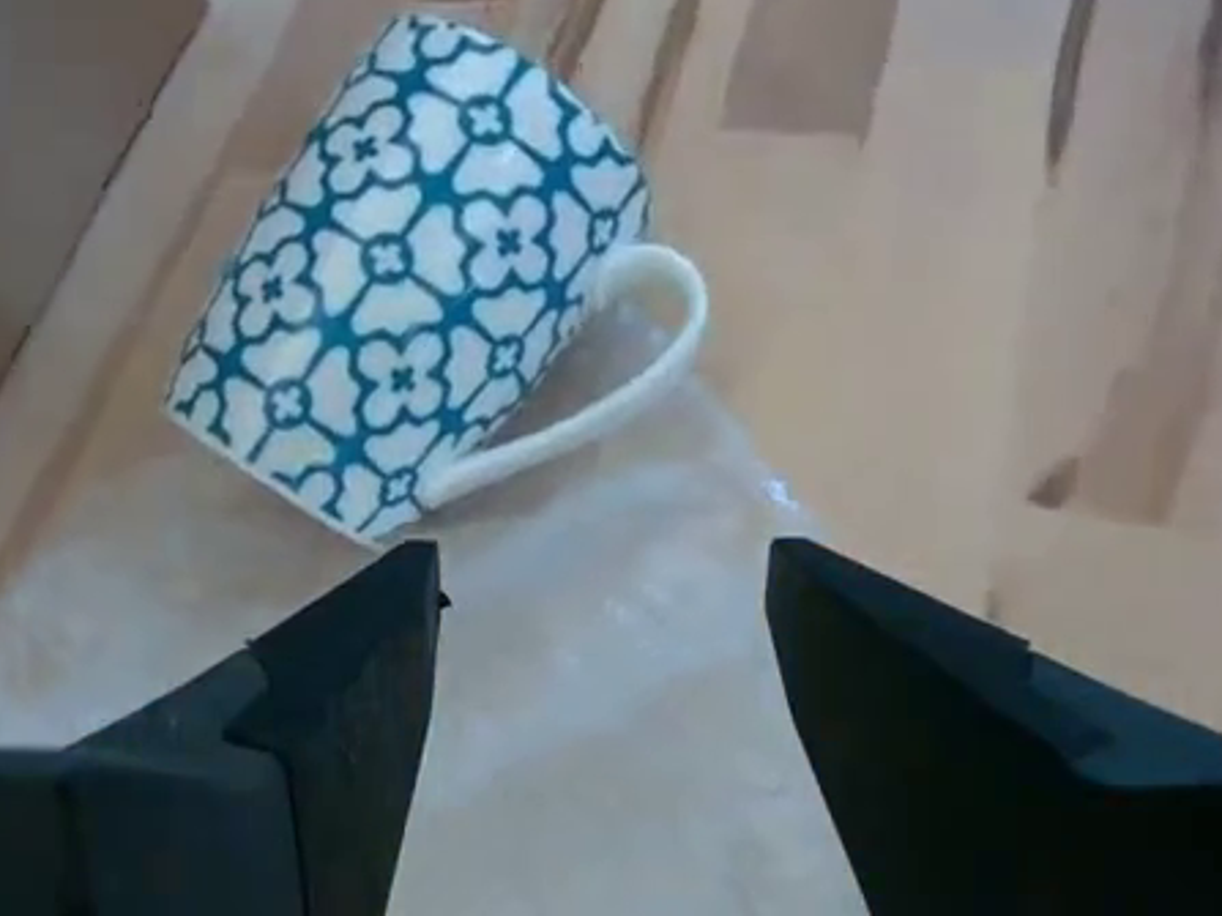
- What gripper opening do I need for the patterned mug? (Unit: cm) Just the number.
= 9
